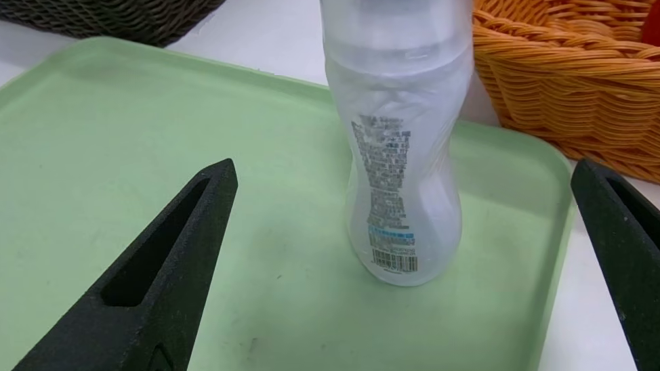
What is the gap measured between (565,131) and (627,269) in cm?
14.6

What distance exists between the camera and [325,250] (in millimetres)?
215

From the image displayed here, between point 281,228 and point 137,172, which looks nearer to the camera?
point 281,228

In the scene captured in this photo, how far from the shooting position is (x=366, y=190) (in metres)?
0.152

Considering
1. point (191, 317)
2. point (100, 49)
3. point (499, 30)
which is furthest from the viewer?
point (100, 49)

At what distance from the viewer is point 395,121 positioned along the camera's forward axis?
121 millimetres

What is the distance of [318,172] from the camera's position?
250 millimetres

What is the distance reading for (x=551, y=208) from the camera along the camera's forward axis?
0.688 ft

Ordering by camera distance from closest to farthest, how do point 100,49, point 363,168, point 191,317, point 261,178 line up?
point 191,317 < point 363,168 < point 261,178 < point 100,49

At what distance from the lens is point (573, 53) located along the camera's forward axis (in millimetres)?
154

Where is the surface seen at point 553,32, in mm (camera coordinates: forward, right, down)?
(160, 85, -58)

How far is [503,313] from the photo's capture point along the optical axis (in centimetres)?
18.0

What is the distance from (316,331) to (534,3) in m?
0.252

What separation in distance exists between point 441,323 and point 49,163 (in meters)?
0.257

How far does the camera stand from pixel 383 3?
0.332 feet

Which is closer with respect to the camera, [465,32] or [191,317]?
[191,317]

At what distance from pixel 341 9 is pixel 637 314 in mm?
93

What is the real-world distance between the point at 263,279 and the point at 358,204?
72 mm

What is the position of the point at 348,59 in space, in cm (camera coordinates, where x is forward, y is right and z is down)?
(11.3, 0.5, -3.2)

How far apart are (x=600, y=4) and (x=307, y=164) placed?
0.229m

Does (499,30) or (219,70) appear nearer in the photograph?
(499,30)

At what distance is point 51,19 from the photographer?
385 mm

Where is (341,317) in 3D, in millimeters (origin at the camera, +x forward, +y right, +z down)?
(191, 5, 58)
